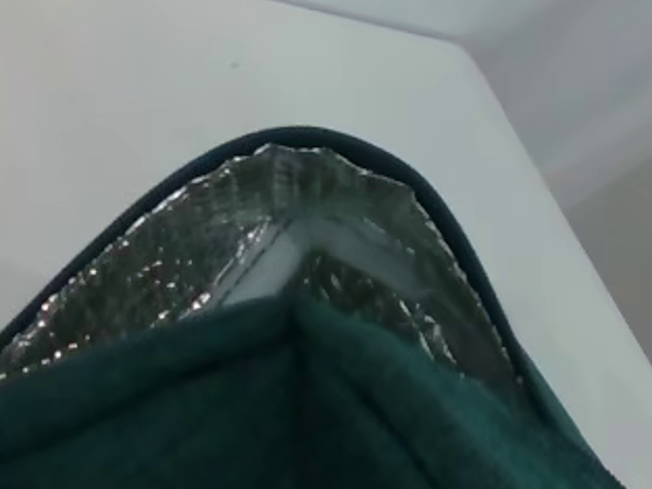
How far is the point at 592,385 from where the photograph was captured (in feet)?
2.515

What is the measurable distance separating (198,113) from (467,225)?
0.226 metres

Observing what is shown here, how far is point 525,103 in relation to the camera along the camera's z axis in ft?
3.589

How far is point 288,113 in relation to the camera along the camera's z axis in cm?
63.7

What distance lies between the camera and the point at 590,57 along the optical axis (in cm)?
106.3

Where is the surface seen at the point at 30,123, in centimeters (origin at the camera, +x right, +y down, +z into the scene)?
(-10.9, -4.4, 47.2)

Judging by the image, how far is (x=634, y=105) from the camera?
4.291 feet

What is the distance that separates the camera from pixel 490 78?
0.984m

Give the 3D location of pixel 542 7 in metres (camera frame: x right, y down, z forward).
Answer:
(0.149, -0.163, 0.890)

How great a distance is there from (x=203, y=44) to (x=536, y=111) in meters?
0.587

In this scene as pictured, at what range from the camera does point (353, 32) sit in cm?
74.8

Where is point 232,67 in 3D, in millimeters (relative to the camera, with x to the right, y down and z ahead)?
(-45, -85, 616)

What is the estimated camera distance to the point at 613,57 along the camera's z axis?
1097 mm

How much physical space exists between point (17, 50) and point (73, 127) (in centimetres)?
3.5

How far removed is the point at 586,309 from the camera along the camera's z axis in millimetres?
829
